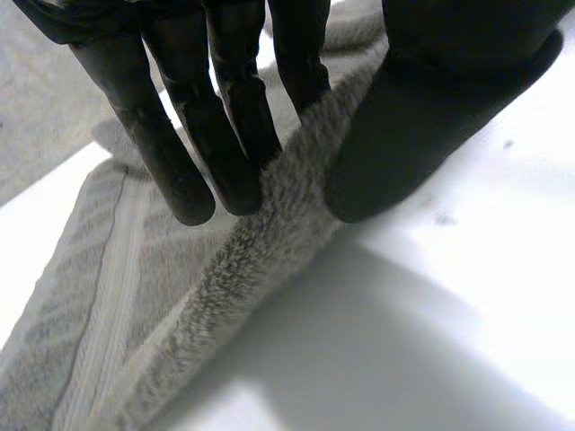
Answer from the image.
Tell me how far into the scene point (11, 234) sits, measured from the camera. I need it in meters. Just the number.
0.511

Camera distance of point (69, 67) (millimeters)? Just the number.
609

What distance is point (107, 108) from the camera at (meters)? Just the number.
0.661

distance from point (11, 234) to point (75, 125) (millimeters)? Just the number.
233

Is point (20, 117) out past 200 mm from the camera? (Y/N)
Y

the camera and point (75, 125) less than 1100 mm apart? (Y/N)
Y

